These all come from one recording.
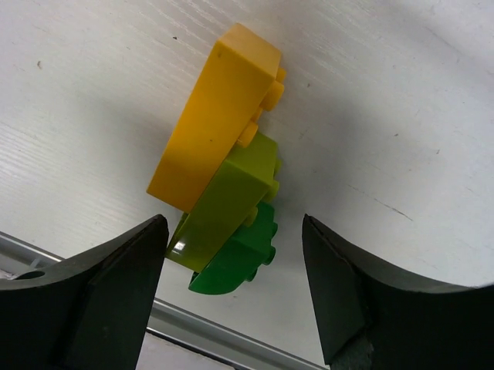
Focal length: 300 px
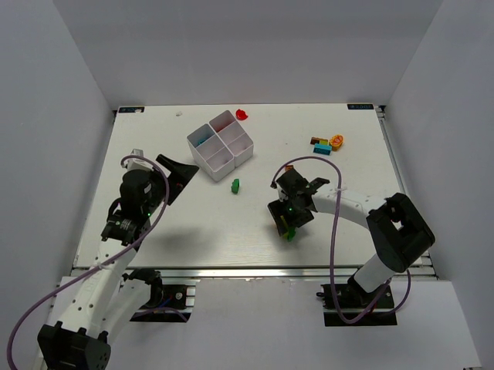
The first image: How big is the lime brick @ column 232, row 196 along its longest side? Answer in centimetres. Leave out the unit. 6.8
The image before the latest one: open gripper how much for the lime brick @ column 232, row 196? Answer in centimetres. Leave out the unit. 1.9
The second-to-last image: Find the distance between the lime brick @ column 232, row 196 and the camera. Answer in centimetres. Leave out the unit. 11.0
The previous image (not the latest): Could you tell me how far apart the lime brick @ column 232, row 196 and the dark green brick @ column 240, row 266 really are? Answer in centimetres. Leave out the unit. 3.9
